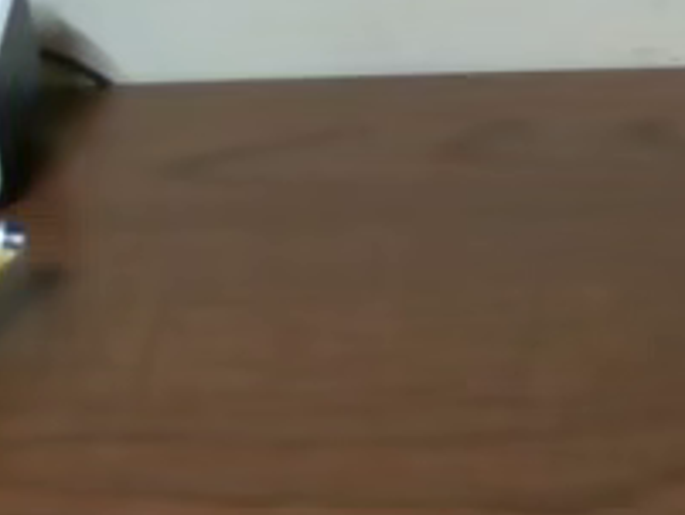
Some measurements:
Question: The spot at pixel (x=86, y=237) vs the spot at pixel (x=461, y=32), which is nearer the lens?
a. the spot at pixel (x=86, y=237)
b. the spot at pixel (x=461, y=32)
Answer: a

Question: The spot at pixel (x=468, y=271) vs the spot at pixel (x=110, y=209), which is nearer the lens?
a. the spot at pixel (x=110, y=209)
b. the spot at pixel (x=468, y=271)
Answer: b

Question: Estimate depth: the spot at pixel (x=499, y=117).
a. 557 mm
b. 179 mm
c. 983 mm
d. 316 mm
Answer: a

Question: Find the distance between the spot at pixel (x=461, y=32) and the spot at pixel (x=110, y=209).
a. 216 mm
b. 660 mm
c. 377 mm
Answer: a

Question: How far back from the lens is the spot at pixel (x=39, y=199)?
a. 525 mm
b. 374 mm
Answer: a

